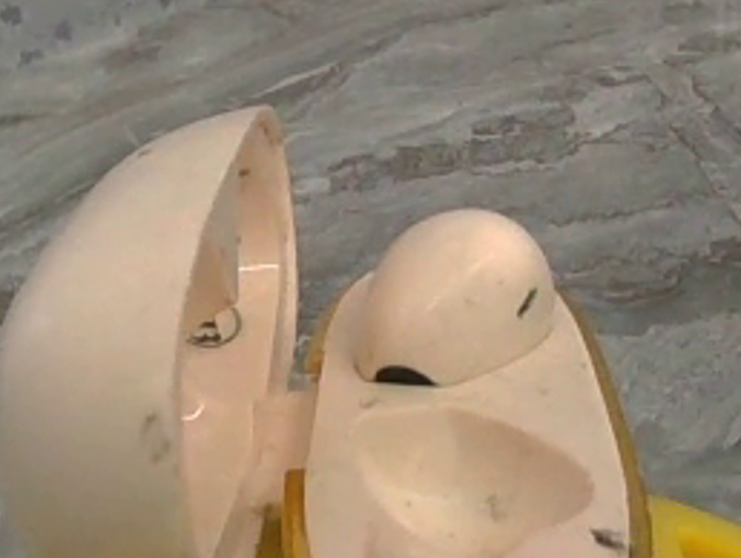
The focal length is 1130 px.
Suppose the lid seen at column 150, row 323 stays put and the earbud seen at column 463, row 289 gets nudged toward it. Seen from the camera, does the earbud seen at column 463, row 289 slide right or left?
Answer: left
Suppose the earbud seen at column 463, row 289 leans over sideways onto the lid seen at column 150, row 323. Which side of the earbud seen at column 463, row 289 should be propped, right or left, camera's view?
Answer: left
